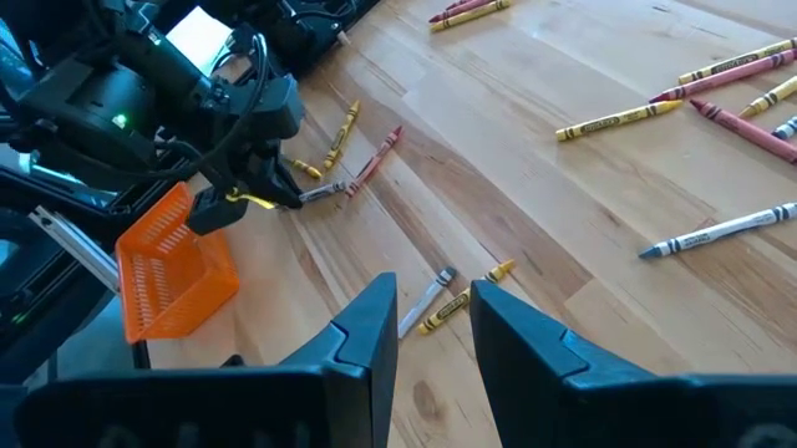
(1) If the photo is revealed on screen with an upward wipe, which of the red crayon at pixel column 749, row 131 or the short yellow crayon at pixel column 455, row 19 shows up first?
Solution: The red crayon
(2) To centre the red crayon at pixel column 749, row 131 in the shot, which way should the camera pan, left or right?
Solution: Right
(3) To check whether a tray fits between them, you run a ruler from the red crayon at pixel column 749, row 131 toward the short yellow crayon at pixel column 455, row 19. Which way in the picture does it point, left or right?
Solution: Left
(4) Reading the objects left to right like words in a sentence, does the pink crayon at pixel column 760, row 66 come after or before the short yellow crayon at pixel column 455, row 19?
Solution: After
